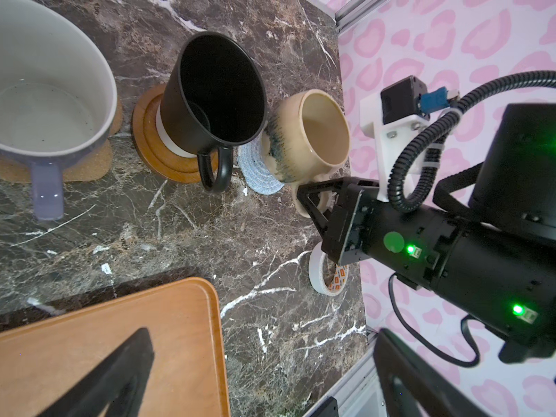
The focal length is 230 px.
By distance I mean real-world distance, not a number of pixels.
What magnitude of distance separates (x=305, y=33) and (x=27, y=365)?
1.905ft

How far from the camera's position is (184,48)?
0.175 meters

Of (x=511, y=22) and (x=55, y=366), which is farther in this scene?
(x=511, y=22)

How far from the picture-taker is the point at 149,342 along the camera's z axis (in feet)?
0.293

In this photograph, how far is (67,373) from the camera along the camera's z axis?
194 millimetres

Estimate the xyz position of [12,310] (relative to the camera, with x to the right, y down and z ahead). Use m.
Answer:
(-0.219, 0.079, 0.176)

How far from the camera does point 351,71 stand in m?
0.592

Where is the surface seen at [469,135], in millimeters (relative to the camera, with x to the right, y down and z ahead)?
(348, -125, 455)

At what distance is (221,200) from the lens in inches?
12.32

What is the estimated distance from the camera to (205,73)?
0.231 m

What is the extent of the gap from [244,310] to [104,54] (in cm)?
33.1

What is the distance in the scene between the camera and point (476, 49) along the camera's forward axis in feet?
1.425

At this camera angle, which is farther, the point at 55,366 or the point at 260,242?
the point at 260,242

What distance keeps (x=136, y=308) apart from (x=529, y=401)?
0.655 meters

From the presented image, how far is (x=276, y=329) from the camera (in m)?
0.368

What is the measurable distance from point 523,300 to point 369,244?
89 millimetres

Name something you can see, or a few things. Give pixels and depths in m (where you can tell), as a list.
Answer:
- grey-blue crocheted coaster (258, 173): 0.349 m
- squat cream-yellow mug (311, 137)
- dark brown wooden disc (159, 151): 0.253 m
- cork paw-shaped coaster (1, 166): 0.172 m
